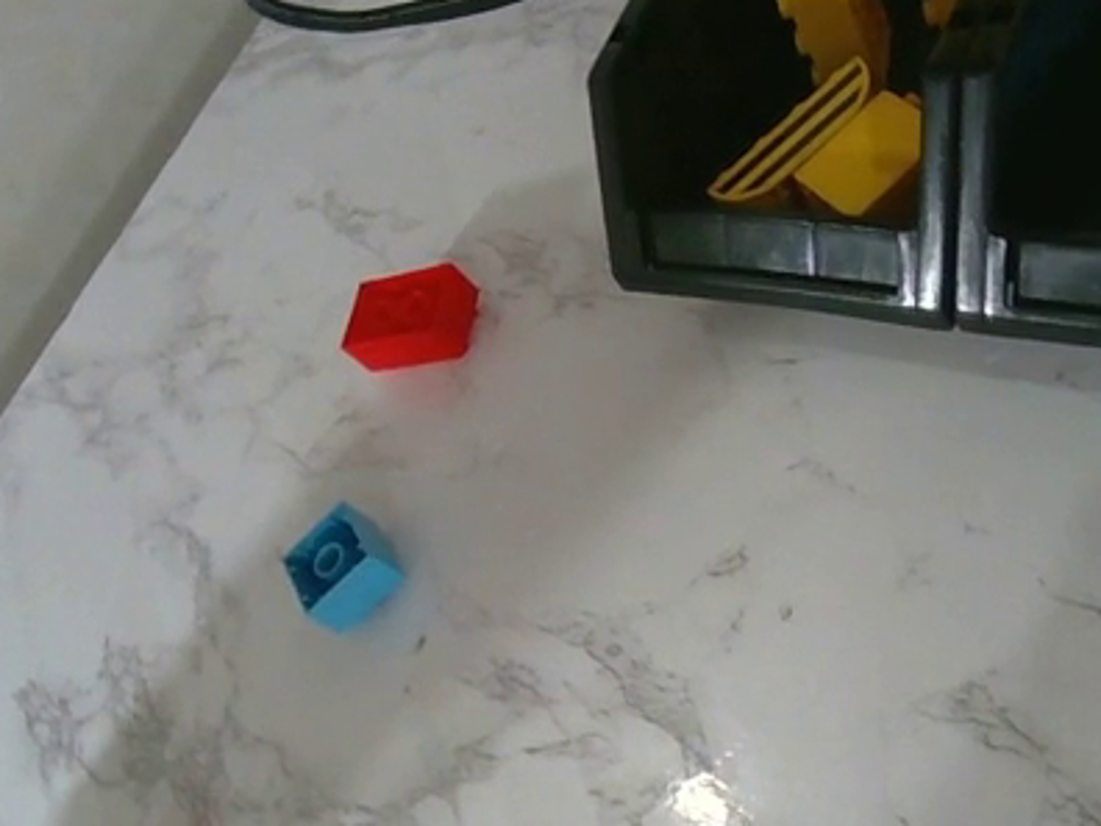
**How wide does the hand have to open to take the red lego seen at [412, 315]? (Unit: cm) Just the number.**
4

**Give me the longest visible dimension of the red lego seen at [412, 315]. (Unit: cm) Just the number.**
5

**Could you estimate how far the blue lego seen at [346, 571] is from the camera? (Unit: cm) Just the number.**
38

**How wide is the blue lego seen at [346, 571] from the gripper's point of view? (Unit: cm) Just the number.**
4

**what is distance between the blue lego seen at [346, 571] and the red lego seen at [412, 315]
(Unit: cm) Just the number.**
11

